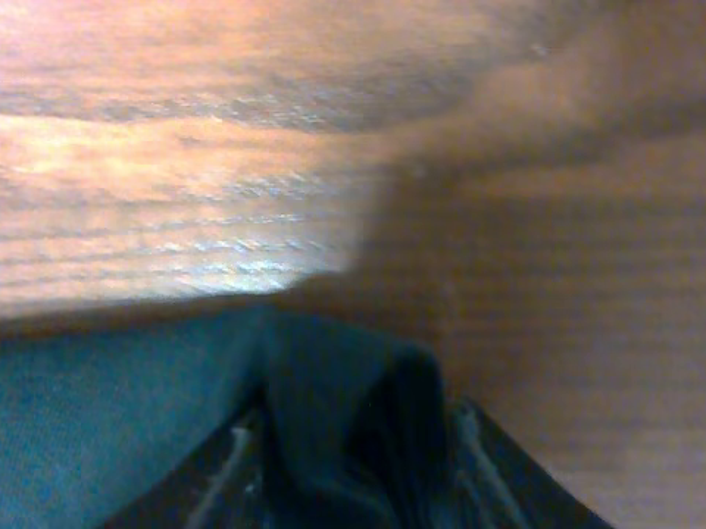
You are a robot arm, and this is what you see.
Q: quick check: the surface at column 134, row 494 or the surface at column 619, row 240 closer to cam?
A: The surface at column 619, row 240.
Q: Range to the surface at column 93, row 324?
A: About 11 cm.
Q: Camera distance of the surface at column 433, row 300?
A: About 10 cm.
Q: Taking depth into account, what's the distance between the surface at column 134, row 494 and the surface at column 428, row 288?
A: About 8 cm.
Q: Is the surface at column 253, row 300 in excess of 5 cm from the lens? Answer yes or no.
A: Yes.
